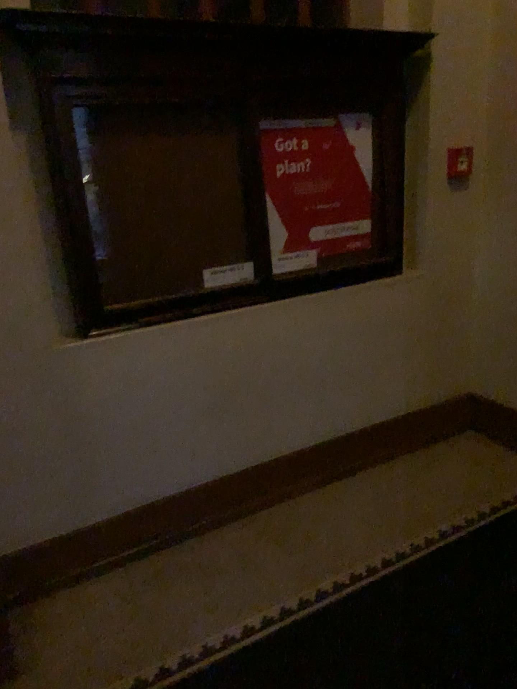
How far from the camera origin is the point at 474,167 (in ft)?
9.58

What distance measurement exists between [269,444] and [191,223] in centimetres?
107

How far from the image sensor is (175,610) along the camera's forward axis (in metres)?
2.10

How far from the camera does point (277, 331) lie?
255cm

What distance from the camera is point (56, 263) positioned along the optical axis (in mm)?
2139

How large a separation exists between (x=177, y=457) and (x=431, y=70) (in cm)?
210

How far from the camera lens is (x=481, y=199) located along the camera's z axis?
299 centimetres

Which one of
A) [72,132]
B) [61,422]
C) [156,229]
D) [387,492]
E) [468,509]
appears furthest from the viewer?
[387,492]

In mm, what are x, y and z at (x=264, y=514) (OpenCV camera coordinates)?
(30, 822, 2648)

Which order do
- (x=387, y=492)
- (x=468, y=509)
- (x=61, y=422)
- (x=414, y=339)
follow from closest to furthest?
(x=61, y=422), (x=468, y=509), (x=387, y=492), (x=414, y=339)

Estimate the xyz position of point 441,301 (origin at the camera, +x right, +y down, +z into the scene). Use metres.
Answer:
(0.99, -0.19, 3.05)

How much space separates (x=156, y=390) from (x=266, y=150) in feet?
3.65

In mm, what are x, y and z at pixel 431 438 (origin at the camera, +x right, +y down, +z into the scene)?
(968, 568, 3184)

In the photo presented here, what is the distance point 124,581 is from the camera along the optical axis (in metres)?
2.27

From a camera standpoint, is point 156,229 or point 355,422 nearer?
point 156,229

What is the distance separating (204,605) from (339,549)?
0.61m

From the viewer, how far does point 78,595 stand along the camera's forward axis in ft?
7.23

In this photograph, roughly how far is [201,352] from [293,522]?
0.89 meters

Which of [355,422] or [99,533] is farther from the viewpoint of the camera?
[355,422]

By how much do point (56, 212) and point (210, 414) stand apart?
1025 mm

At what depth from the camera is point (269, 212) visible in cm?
250

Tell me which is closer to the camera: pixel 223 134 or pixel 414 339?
pixel 223 134

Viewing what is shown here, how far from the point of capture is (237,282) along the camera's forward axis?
2.44 meters
